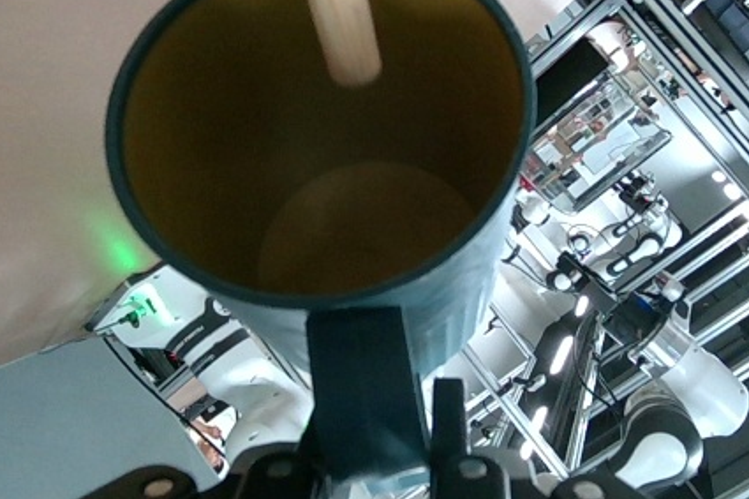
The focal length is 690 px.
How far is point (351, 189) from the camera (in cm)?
21.6
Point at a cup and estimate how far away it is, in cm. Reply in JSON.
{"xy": [298, 193], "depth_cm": 21.3}
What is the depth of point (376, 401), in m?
0.117
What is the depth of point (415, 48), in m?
0.167
